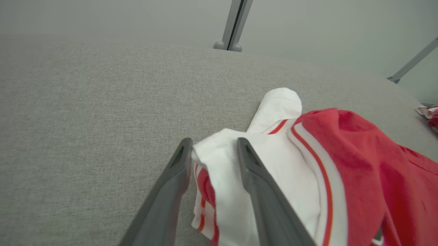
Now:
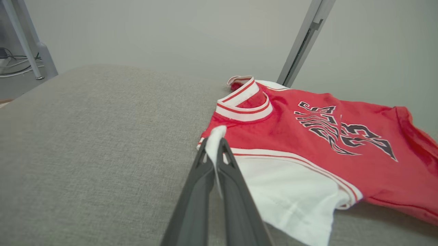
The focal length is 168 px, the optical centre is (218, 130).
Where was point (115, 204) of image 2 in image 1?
out of view
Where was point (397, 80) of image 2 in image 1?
[341, 27]
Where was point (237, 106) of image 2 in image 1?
moved
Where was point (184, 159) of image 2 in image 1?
[77, 168]
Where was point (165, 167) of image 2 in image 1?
[47, 187]
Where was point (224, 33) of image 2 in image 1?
out of view
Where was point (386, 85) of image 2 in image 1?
[331, 33]
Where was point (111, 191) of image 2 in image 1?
out of view
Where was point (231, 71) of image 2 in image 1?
[167, 25]
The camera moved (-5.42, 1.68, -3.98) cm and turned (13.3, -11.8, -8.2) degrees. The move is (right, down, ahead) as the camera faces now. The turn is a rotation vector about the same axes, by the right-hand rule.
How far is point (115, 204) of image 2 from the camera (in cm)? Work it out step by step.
Same point in image 1: out of view, so can't triangulate
Depth by eye ≈ 14.0 cm
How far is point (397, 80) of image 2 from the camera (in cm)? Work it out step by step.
Same point in image 1: (341, 27)
Lens distortion: too large to triangulate
Depth by eye ≈ 62.7 cm
